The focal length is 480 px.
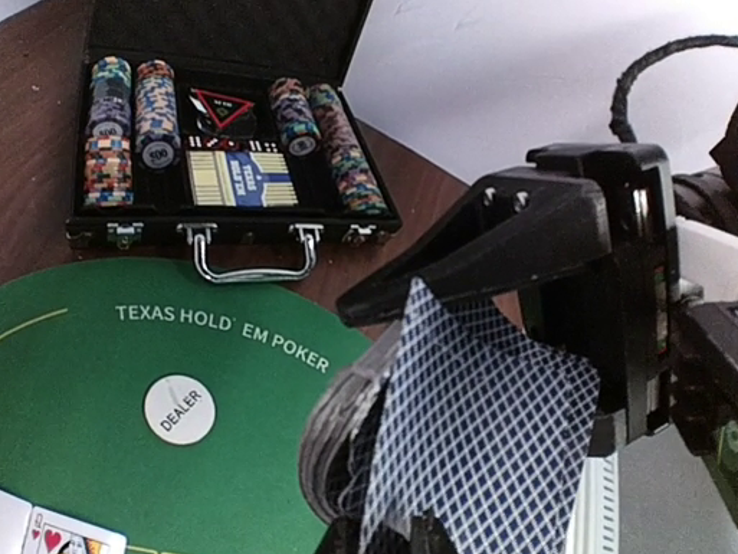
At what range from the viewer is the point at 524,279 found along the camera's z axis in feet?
0.407

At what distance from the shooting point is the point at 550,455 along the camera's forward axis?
117mm

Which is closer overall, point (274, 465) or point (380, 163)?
point (274, 465)

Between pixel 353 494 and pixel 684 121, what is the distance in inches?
25.31

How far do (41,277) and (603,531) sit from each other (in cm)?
54.3

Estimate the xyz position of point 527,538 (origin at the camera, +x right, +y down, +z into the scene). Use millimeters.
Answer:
(38, 63, 101)

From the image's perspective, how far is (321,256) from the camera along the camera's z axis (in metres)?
0.431

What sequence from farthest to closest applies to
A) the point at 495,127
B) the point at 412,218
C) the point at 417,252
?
the point at 495,127
the point at 412,218
the point at 417,252

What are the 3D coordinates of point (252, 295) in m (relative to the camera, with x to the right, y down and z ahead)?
(-0.091, 0.014, 0.372)

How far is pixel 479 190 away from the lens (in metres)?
0.162

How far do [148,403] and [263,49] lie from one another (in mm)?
377

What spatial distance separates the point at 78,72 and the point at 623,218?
1.675 ft

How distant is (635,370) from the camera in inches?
5.24

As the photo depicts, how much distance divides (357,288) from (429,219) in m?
0.406

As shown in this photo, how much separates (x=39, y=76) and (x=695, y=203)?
0.540 m

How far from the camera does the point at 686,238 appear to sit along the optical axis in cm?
12.3

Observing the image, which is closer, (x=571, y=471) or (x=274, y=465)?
(x=571, y=471)

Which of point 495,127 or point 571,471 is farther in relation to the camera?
point 495,127

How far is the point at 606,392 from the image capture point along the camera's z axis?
142 millimetres

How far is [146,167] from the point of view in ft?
1.233

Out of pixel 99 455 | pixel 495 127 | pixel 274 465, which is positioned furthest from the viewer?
pixel 495 127

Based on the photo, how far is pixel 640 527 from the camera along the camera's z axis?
1.385 feet

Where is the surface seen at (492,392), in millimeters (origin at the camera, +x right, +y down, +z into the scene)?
(33, 31, 126)
